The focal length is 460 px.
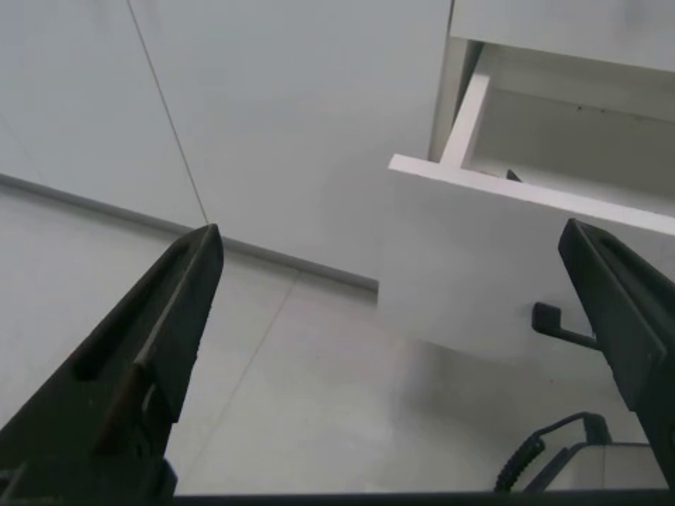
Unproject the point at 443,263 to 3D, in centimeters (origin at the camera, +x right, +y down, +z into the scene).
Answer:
(9.0, 0.9, 38.1)

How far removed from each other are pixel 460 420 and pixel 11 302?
88.6cm

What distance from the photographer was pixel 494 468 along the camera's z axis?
0.702 metres

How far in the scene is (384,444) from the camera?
73.4 centimetres

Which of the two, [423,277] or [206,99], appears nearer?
[423,277]

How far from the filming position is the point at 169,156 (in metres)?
0.771

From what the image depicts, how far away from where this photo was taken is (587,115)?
1.992 feet

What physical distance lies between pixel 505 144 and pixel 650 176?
0.175 metres

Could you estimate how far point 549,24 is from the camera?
42.7 cm

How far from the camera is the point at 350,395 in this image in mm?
786

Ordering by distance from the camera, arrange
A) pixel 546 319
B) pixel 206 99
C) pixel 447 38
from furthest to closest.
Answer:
1. pixel 206 99
2. pixel 447 38
3. pixel 546 319

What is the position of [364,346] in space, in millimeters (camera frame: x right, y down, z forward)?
(51, 173, 841)

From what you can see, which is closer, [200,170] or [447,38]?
[447,38]

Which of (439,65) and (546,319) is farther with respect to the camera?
(439,65)

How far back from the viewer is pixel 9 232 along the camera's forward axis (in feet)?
3.392

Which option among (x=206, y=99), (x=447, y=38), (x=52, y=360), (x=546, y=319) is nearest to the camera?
(x=546, y=319)

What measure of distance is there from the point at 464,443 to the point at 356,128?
0.524m

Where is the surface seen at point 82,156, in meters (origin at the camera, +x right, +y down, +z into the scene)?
(-0.469, -0.177, 0.859)

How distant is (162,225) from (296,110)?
21.31 inches

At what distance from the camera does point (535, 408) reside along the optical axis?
756mm

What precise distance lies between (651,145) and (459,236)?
39.4cm

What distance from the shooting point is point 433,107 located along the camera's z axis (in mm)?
534

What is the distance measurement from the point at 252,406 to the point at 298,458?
11.9cm
